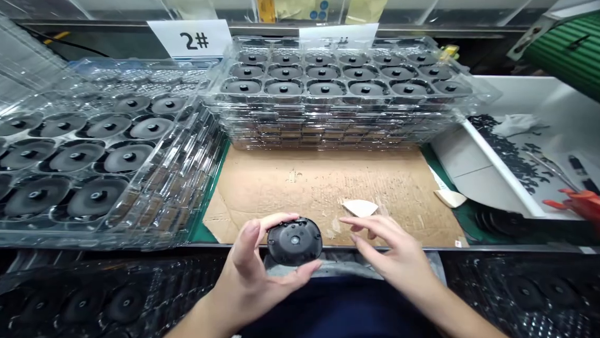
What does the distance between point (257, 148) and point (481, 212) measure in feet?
1.65

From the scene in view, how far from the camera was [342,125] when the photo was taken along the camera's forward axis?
328 millimetres

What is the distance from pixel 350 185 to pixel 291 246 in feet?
0.78

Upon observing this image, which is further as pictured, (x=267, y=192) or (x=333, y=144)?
(x=333, y=144)

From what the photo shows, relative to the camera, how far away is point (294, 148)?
16.56 inches

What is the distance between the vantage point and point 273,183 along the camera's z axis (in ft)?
1.22

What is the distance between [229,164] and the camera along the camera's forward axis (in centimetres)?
39.2

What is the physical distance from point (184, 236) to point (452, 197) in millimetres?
535

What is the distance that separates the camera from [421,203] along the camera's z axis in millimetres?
367

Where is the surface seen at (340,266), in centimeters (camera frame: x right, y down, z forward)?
(7.4, 24.0, 32.4)

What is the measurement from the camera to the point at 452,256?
0.47m

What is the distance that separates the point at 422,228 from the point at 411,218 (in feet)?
0.09

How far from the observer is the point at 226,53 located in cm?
32.3

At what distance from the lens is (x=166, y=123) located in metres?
0.26

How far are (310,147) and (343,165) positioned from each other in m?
0.10

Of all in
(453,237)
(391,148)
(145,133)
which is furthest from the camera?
(391,148)

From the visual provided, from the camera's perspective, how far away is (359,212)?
0.34 metres

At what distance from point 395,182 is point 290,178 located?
0.24 m

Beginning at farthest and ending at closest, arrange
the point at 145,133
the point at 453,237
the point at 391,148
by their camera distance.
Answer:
the point at 391,148, the point at 453,237, the point at 145,133

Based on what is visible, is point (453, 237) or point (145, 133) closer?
point (145, 133)

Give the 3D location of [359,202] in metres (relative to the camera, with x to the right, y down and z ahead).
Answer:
(0.124, 0.091, 0.352)

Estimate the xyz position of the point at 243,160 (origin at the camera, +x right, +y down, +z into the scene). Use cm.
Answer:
(-14.2, -2.9, 39.9)

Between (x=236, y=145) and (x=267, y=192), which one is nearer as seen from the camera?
(x=267, y=192)
